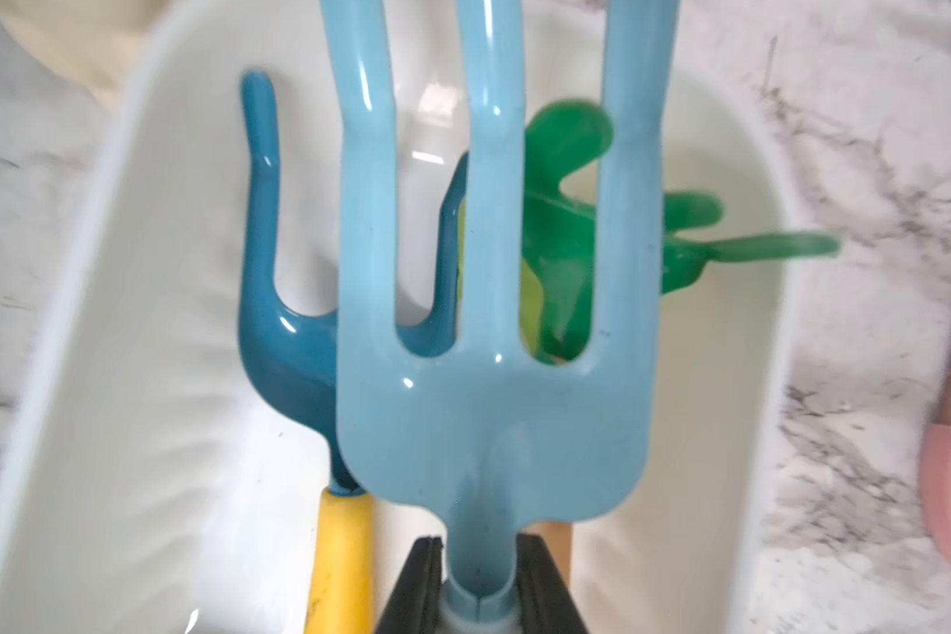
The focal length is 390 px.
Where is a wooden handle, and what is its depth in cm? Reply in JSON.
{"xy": [339, 608], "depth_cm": 11.2}
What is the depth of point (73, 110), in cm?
14.4
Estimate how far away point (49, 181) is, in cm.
14.2
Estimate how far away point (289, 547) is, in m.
0.142
